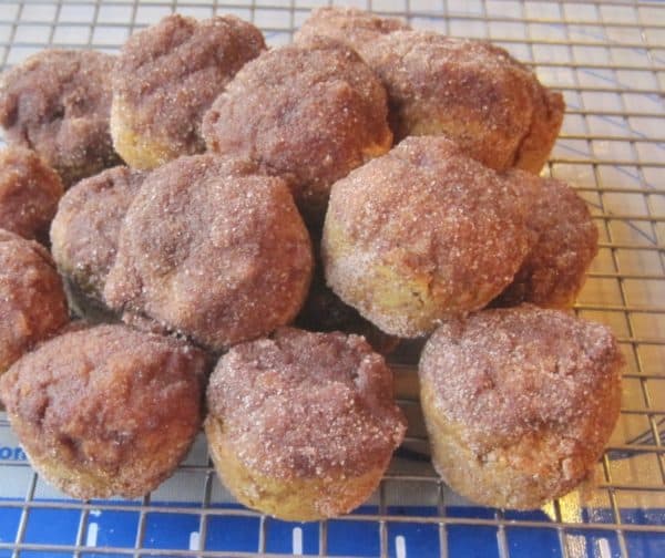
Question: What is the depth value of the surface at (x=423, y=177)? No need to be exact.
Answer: Approx. 11 inches.

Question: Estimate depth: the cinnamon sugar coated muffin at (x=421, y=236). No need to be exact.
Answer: Approx. 11 inches.

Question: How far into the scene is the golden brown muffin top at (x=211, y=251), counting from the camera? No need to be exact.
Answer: Approx. 11 inches.

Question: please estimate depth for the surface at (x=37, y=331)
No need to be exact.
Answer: Approx. 11 inches.

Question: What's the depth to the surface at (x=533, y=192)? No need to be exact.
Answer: Approx. 12 inches.

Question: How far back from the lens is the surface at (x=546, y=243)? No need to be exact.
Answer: Approx. 12 inches.

